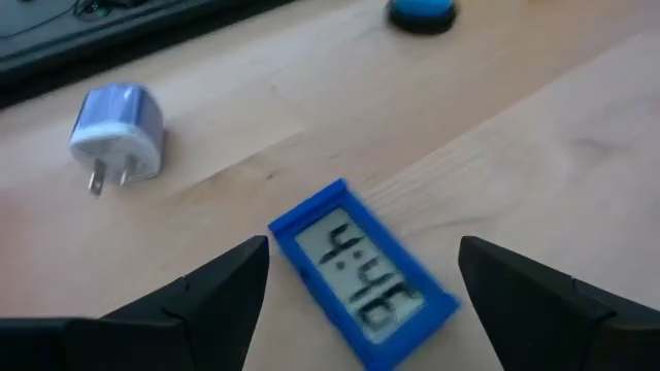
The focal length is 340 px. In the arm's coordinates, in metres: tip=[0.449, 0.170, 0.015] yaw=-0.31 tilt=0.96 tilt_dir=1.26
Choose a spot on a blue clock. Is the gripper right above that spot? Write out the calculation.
Blue clock: at (363, 270)
Where the gripper would land: (362, 255)
Offset right in the image ≈ 0.000 m
Offset up in the image ≈ -0.005 m
Image right, in the arm's axes = (cos(yaw), sin(yaw)) = (cos(-0.31), sin(-0.31)) = (0.952, -0.305)
Image up, in the arm's axes = (-sin(yaw), cos(yaw)) = (0.305, 0.952)
Move = offset right × image right + offset up × image up = 0.000 × (0.952, -0.305) + (-0.005) × (0.305, 0.952) = (-0.002, -0.005) m
New position = tip + move = (0.449, 0.170) + (-0.002, -0.005) = (0.447, 0.165) m
Length of the move = √((-0.002)² + (-0.005)²) = 0.005 m
Lined up (within 0.02 m)? 0.005 < 0.02, so yes
